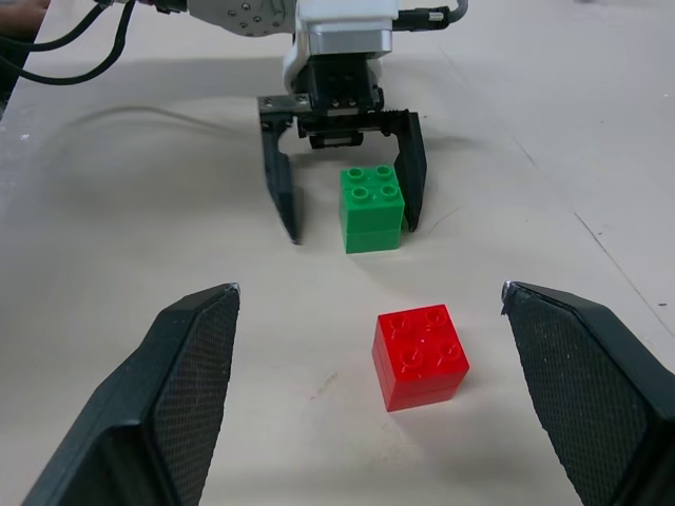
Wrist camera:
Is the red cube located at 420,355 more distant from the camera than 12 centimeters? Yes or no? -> yes
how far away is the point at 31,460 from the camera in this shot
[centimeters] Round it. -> Looks like 17 centimeters.
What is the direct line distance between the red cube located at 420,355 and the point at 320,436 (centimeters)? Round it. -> Approximately 6 centimeters.
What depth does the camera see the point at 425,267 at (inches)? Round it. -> It's roughly 9 inches from the lens.
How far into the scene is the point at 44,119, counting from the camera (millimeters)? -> It's 312 millimeters away.
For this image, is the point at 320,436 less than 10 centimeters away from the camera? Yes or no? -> no
